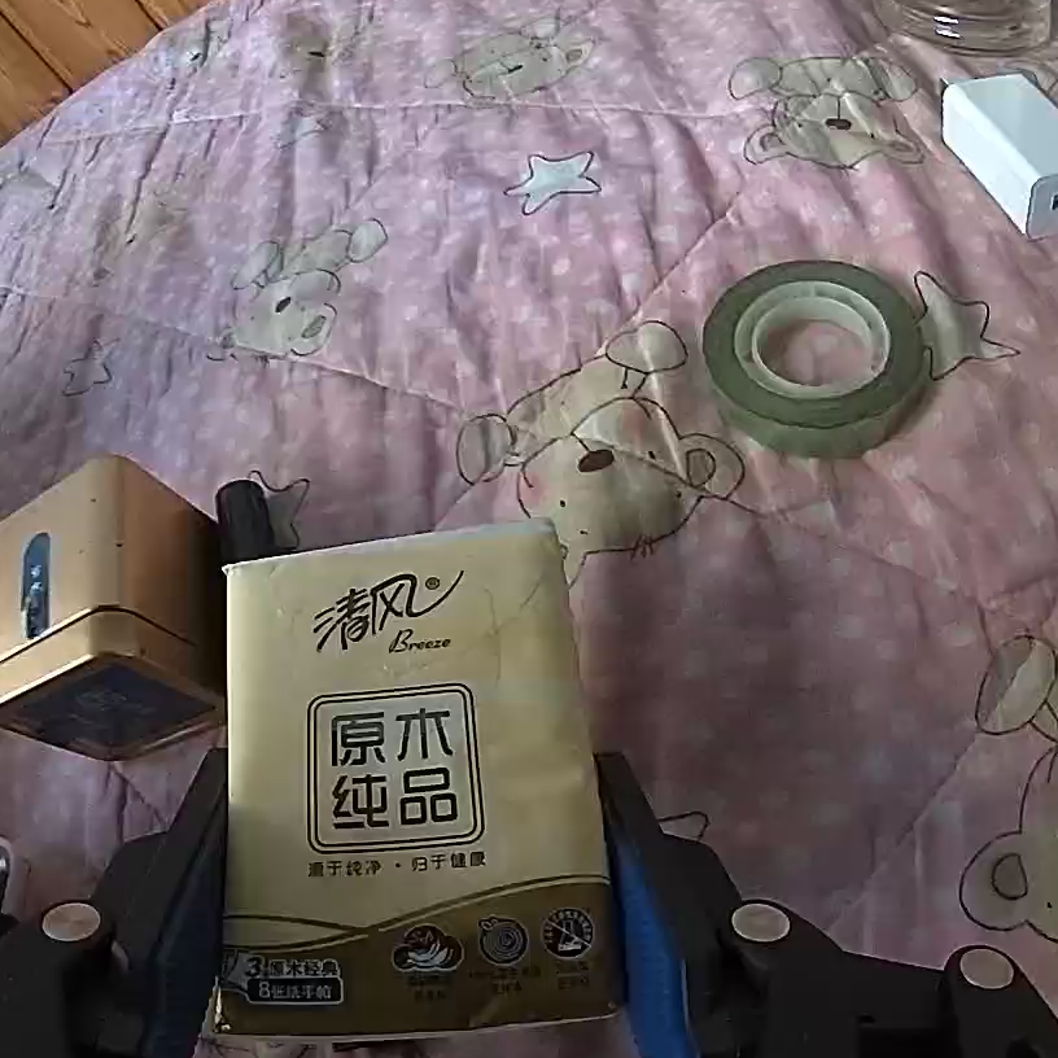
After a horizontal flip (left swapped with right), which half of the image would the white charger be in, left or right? left
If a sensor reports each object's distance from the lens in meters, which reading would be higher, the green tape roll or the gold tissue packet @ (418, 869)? the green tape roll
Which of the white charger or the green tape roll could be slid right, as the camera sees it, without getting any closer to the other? the white charger
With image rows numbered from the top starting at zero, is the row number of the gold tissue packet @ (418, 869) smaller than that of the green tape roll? no
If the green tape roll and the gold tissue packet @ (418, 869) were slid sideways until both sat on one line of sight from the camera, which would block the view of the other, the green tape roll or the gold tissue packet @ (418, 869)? the gold tissue packet
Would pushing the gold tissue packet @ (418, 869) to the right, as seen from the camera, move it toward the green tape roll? yes
